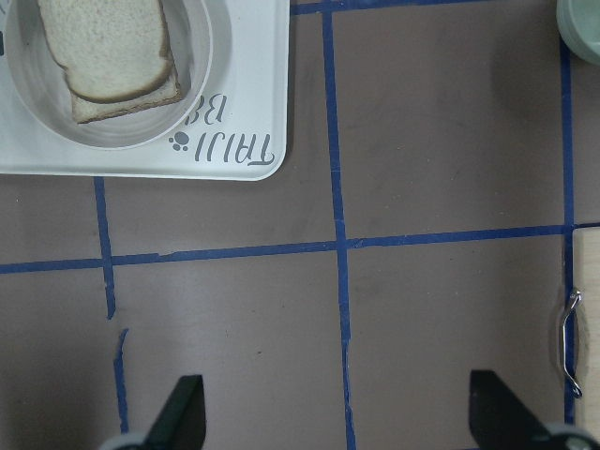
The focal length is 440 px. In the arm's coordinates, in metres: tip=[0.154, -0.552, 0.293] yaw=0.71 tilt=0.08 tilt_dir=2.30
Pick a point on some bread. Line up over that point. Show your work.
Bread: pixel (109, 44)
Going straight down, the gripper lands at: (315, 272)
Gap right in the picture ≈ -0.185 m
Gap up in the picture ≈ 0.219 m
Picture right, in the arm's axes = (cos(yaw), sin(yaw)) = (cos(0.71), sin(0.71)) = (0.758, 0.652)
Picture up, in the arm's axes = (-sin(yaw), cos(yaw)) = (-0.652, 0.758)
Move = gap right · picture right + gap up · picture up = -0.185 · (0.758, 0.652) + 0.219 · (-0.652, 0.758) = (-0.283, 0.045) m
New position = tip + move = (0.154, -0.552) + (-0.283, 0.045) = (-0.129, -0.507) m
Distance to move = √((-0.283)² + 0.045²) = 0.287 m
Lined up before moving (within 0.02 m)? 0.287 ≥ 0.02, so no
